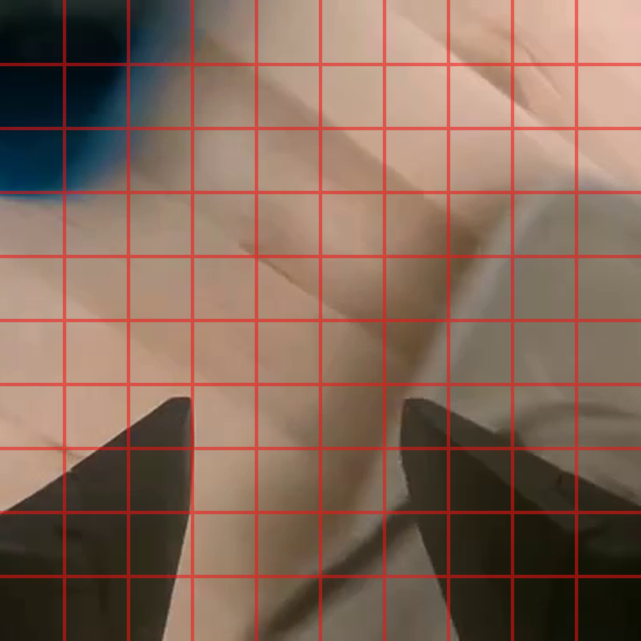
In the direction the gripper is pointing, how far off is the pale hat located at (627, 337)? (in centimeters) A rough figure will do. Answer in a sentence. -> Measured along the approach axis, the fingertips are short of the pale hat located at (627, 337) by 9 cm.
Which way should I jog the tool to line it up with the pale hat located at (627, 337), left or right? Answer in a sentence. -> To line up with the pale hat located at (627, 337), the gripper must shift right.
